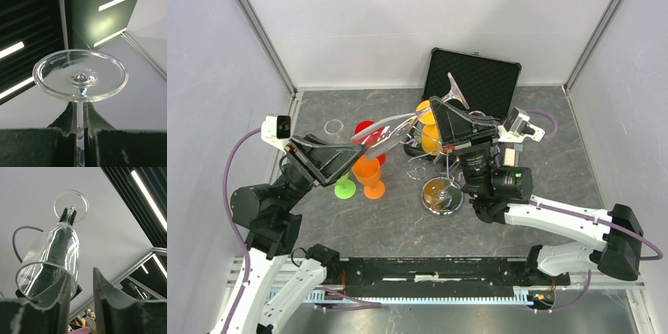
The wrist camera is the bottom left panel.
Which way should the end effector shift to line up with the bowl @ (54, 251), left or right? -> left
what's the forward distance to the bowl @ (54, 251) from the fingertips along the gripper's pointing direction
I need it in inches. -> 0.6
